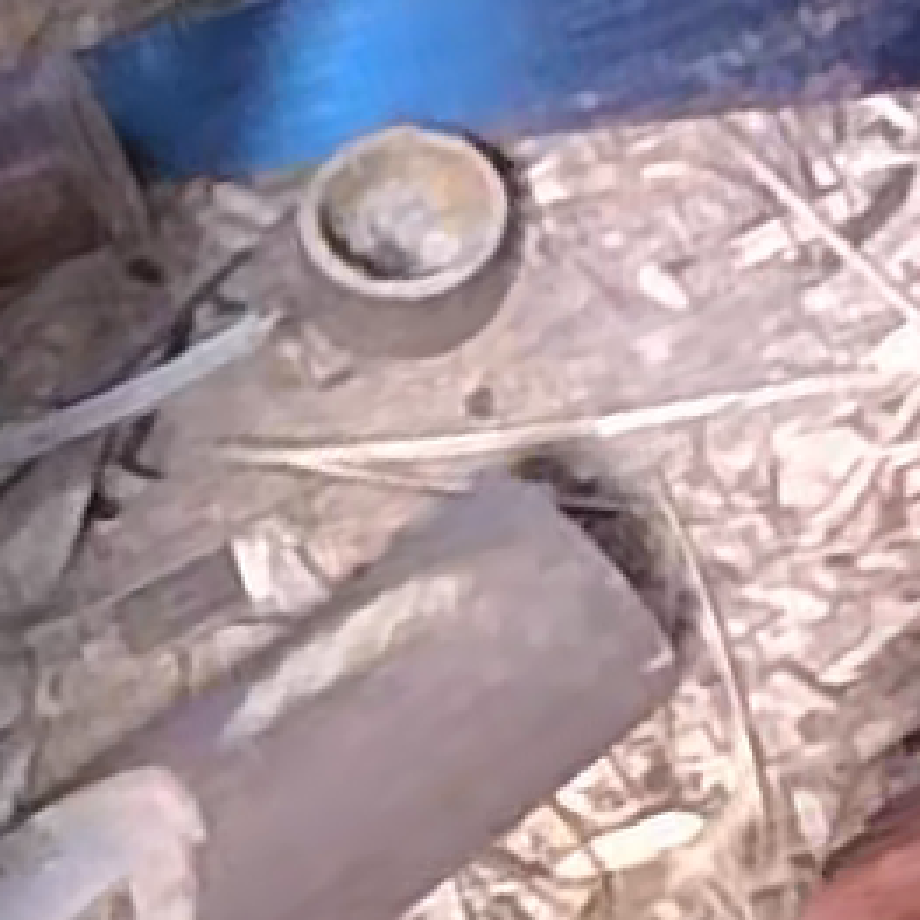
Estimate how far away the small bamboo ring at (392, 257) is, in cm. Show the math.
Opposite edges: (406, 126), (406, 358)
Actual size ≈ 7.0 cm
Apparent size = 358 - 126 = 232 px
Focal length ≈ 2340 px
Depth = focal length * actual size / apparent size = 2340 * 7.0 / 232 = 70.6 cm
